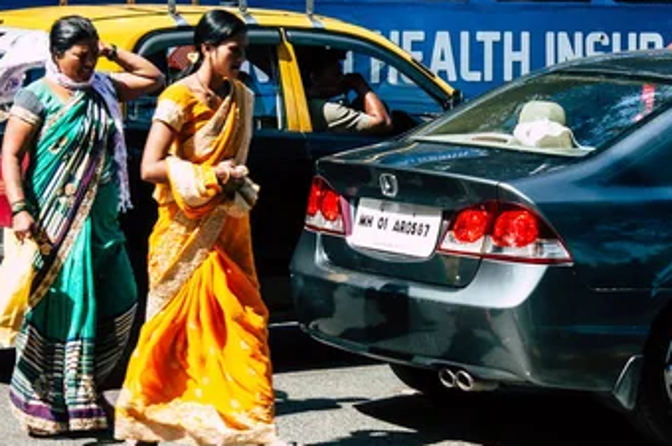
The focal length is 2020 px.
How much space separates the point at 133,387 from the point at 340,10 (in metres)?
7.11

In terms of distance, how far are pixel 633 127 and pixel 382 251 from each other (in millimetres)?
1062

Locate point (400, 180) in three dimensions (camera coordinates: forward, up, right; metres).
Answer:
(7.61, 0.16, 0.24)

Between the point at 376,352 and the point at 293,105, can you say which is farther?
the point at 293,105

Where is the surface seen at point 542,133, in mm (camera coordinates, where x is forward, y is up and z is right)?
(7724, 344, 791)

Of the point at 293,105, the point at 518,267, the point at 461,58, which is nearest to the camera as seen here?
the point at 518,267

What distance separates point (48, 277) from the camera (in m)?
7.72

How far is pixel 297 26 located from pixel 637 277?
8.93ft

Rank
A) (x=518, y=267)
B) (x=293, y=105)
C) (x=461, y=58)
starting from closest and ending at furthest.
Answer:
(x=518, y=267), (x=293, y=105), (x=461, y=58)

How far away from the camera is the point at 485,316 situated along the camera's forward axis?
23.6 ft

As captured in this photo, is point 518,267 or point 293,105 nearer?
point 518,267

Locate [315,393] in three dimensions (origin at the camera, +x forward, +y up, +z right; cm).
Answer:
(884, -75, -9)

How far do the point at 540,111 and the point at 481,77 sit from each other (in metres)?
6.74

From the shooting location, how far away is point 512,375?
7.19 metres

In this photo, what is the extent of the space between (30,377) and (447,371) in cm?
162

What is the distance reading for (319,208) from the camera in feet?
26.8

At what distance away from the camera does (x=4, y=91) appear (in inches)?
349

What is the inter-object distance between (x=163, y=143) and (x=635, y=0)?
28.6ft

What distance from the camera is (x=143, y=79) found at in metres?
8.24

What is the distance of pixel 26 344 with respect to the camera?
7781 mm

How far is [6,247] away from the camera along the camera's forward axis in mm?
7843

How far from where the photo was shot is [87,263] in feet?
25.4
